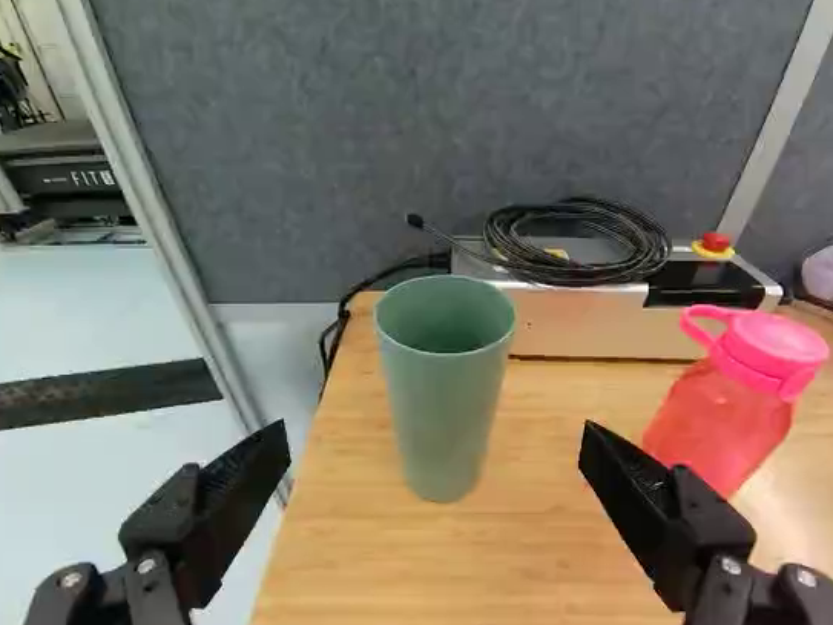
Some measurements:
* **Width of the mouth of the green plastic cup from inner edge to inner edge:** 8.5 cm
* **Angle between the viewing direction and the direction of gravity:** 57 deg
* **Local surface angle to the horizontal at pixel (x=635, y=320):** 88 deg
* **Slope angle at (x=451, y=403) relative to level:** 86 deg
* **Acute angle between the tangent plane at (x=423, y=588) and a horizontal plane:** 0 deg
